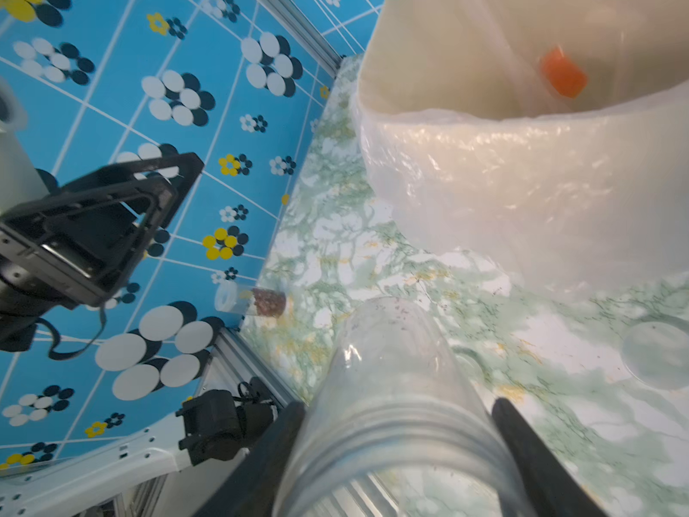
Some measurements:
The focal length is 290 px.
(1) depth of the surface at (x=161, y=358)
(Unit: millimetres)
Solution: About 758 mm from the camera.
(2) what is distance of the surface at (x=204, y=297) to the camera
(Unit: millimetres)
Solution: Its depth is about 771 mm.
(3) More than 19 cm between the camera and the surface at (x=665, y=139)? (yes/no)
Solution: no
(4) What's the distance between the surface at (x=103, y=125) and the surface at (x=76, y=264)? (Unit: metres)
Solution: Estimated: 0.503 m.
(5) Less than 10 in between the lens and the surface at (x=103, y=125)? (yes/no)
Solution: no
